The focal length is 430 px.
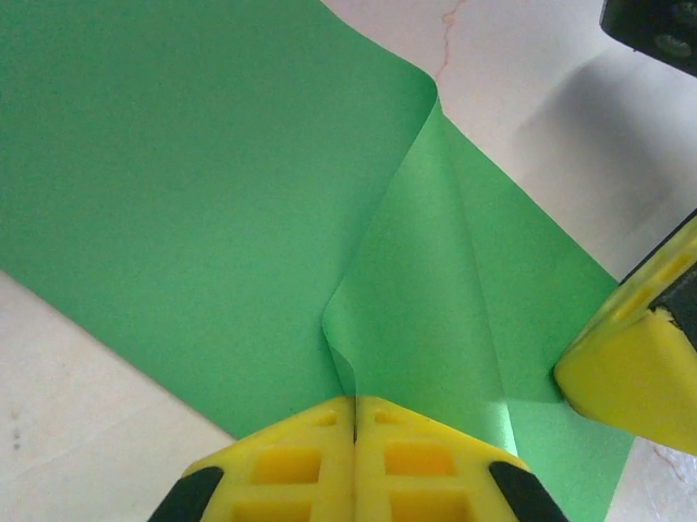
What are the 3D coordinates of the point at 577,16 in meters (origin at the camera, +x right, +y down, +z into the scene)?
(0.079, -0.084, 0.146)

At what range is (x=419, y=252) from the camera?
0.105 m

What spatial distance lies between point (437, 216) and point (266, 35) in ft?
0.206

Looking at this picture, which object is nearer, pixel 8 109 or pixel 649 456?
pixel 8 109

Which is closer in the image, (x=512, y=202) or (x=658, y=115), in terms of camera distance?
(x=512, y=202)

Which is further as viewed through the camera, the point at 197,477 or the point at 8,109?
the point at 8,109

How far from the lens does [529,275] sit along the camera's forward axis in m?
0.121

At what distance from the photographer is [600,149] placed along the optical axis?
5.47 inches

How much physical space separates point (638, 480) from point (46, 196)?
16.7cm

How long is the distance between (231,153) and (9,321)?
55 millimetres

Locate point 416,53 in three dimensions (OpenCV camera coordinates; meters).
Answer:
(0.019, -0.059, 0.121)

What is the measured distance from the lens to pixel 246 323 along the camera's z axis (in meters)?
0.094

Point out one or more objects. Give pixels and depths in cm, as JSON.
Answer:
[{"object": "sheet", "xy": [162, 163], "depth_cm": 9.4}]

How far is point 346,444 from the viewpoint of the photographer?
70mm

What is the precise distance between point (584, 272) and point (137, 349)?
12.2 cm

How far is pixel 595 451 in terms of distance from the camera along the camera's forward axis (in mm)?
118

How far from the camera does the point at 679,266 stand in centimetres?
9.5

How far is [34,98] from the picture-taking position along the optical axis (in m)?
0.088
